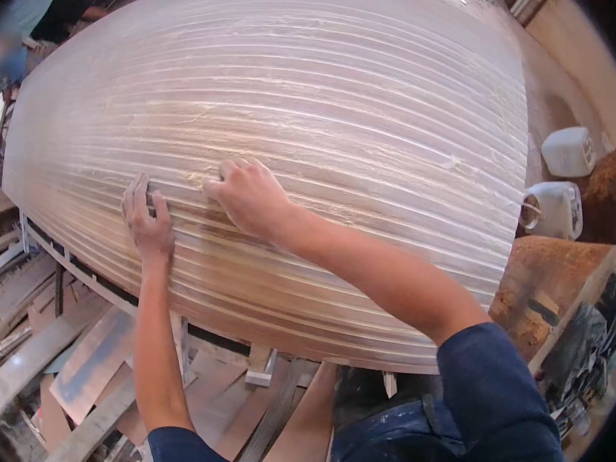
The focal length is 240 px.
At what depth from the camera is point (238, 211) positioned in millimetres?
264

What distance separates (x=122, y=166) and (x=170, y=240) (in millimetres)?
196

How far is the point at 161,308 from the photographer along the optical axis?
0.954 feet

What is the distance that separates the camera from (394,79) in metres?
0.29

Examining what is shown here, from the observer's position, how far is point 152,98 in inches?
12.48

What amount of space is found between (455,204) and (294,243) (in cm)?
25.0

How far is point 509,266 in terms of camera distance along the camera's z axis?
68.4 centimetres

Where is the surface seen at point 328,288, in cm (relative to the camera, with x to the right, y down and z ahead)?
(3.0, 8.5, 34.4)

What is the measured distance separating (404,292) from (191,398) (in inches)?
52.46

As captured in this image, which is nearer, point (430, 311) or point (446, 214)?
point (430, 311)

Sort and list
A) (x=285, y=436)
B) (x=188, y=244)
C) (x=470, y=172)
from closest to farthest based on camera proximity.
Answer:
(x=470, y=172), (x=188, y=244), (x=285, y=436)

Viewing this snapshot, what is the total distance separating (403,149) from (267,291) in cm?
29.3

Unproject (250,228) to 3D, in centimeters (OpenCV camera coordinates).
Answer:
(-6.6, -0.3, 26.9)

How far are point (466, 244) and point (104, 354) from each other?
5.943 feet

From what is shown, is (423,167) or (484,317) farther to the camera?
(423,167)

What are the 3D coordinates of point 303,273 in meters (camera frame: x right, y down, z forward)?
(-0.007, 0.062, 0.346)

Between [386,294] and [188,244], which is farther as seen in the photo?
[188,244]

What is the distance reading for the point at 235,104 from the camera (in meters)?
0.31

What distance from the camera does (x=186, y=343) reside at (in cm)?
44.5

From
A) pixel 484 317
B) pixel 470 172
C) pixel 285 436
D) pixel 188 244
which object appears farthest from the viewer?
pixel 285 436

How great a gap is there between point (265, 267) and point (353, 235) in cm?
15.8

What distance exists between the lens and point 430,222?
315 millimetres

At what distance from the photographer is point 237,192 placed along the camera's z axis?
0.26 m
